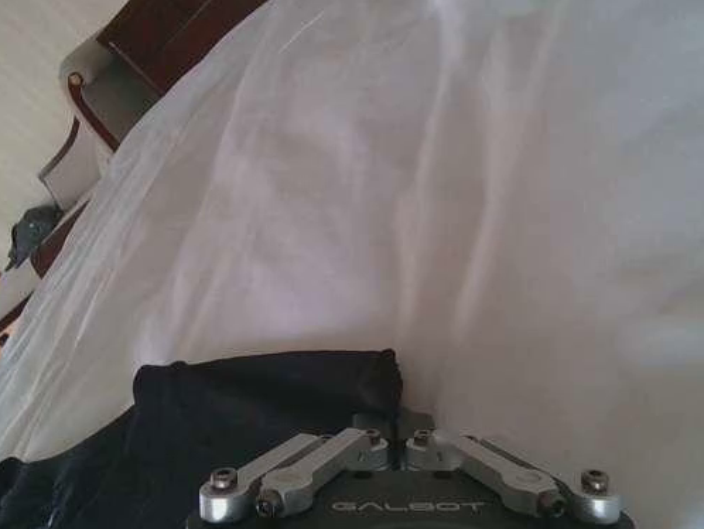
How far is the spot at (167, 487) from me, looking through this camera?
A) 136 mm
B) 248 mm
B

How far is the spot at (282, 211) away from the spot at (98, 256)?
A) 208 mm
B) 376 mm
B

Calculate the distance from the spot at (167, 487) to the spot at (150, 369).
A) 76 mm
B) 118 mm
A

